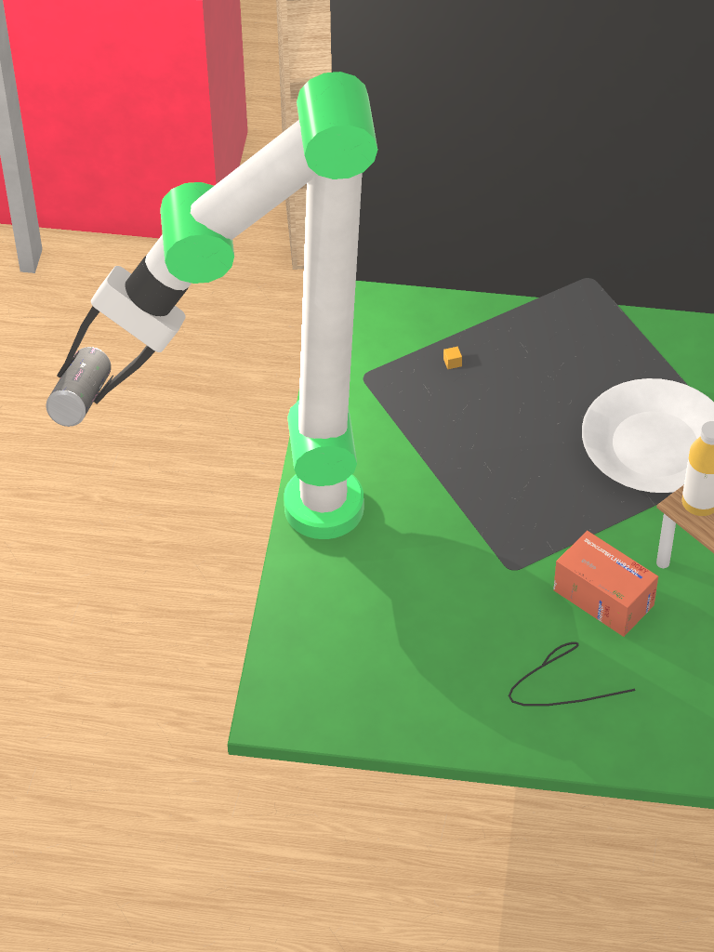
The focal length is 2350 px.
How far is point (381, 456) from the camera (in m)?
3.424
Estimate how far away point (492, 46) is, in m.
3.516
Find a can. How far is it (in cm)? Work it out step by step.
Location: (78, 387)
Edges: (62, 376), (95, 396)
Size in pixels = √((95 - 62)² + (396 - 376)²) = 39 px
Real size ≈ 5.1 cm
Distance = focal length × real size / size in pixels = 2350 × 5.1 / 39 = 307.3 cm
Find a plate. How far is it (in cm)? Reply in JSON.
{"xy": [645, 432], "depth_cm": 344.1}
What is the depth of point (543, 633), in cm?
322.2
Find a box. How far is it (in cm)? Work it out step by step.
Location: (605, 583)
Edges: (562, 554), (648, 611)
Size in pixels = √((648 - 562)² + (611 - 554)²) = 103 px
Real size ≈ 14.1 cm
Distance = focal length × real size / size in pixels = 2350 × 14.1 / 103 = 321.7 cm
